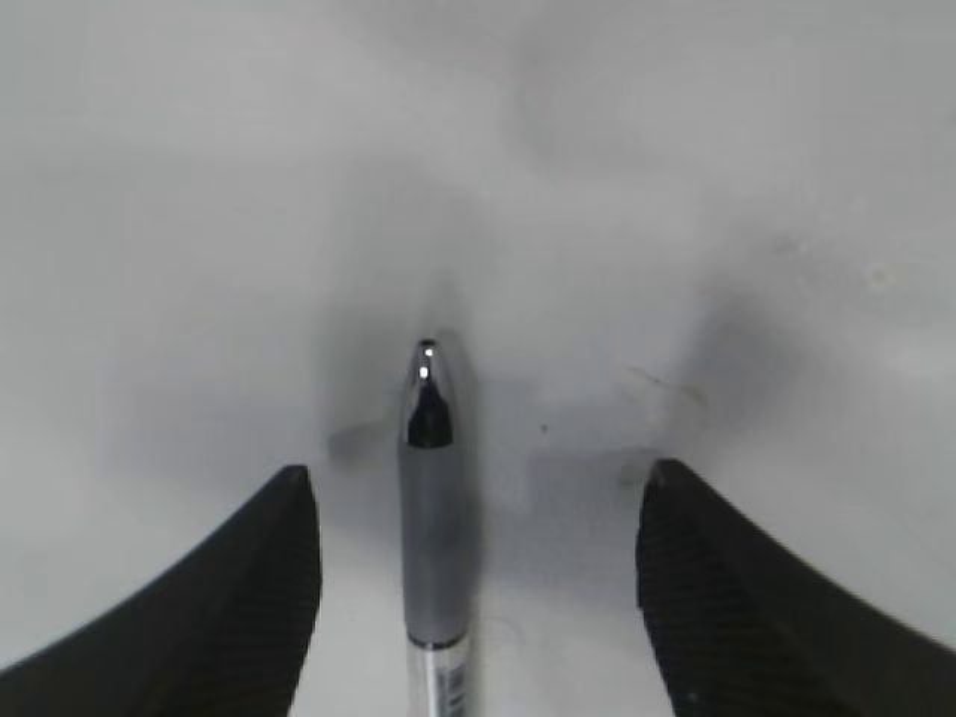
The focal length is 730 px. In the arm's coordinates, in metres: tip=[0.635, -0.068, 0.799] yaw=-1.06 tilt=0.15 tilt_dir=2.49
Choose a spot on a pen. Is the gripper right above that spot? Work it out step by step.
Pen: pixel (436, 514)
Where the gripper would land: (478, 460)
Offset right in the picture ~ -0.006 m
Offset up in the picture ~ -0.007 m
Picture right, in the arm's axes = (cos(yaw), sin(yaw)) = (cos(-1.06), sin(-1.06)) = (0.489, -0.872)
Picture up, in the arm's axes = (-sin(yaw), cos(yaw)) = (0.872, 0.489)
Move = offset right * picture right + offset up * picture up = -0.006 * (0.489, -0.872) + (-0.007) * (0.872, 0.489) = (-0.009, 0.002) m
Target = tip + move = (0.635, -0.068) + (-0.009, 0.002) = (0.626, -0.066) m
Length of the move = sqrt((-0.009)**2 + 0.002**2) = 0.009 m
Lined up (within 0.02 m)? 0.009 < 0.02, so yes
